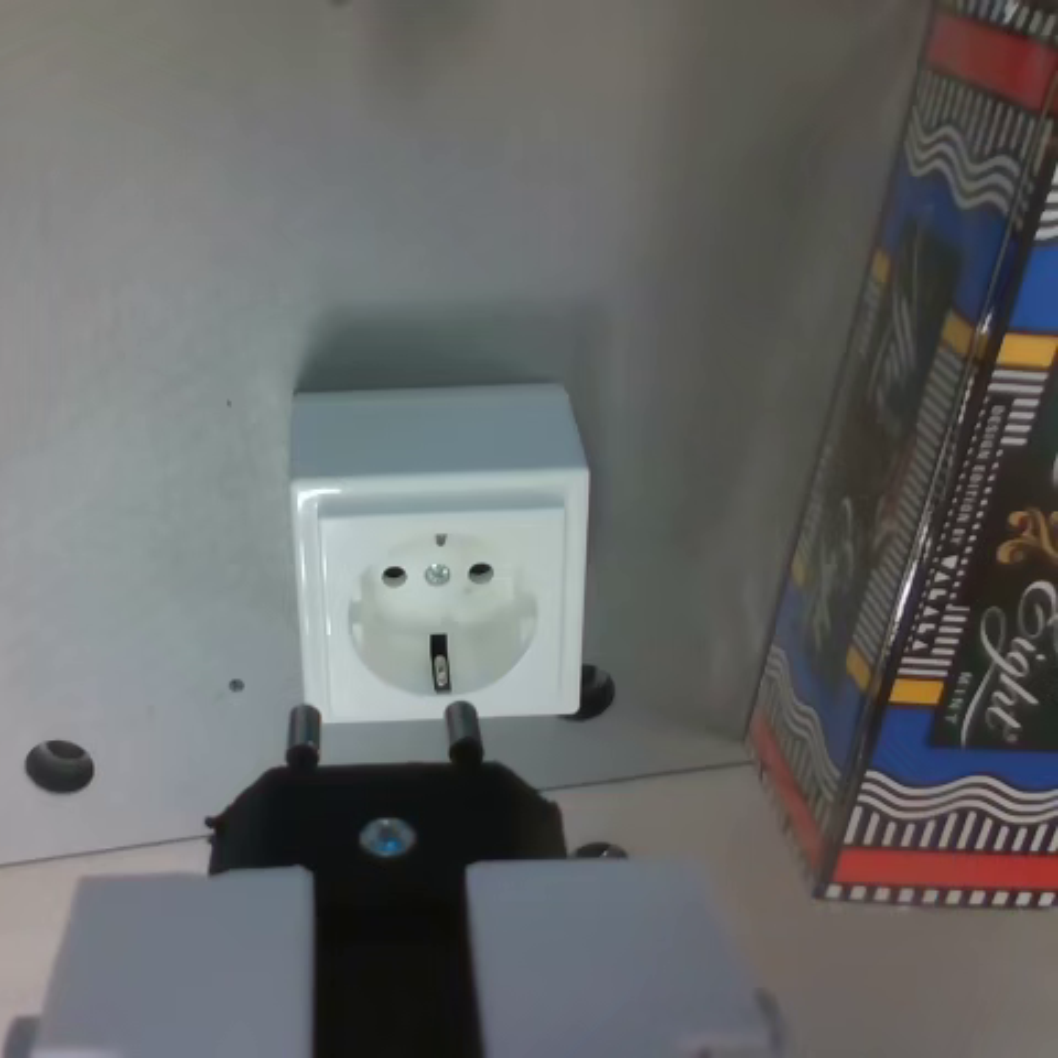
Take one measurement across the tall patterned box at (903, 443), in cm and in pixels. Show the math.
Physical size: about 17.0 cm
Endpoints: (903, 126), (903, 902)
Size in pixels = 902 - 126 = 776 px
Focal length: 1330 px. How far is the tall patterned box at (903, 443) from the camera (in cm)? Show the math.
Distance from the camera = focal length * physical size / size in pixels = 1330 * 17.0 / 776 = 29.1 cm
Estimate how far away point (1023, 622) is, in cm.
27.0
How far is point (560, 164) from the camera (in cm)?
28.5
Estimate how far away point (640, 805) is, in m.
0.366
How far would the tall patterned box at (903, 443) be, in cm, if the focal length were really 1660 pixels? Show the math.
Distance from the camera = focal length * physical size / size in pixels = 1660 * 17.0 / 776 = 36.4 cm
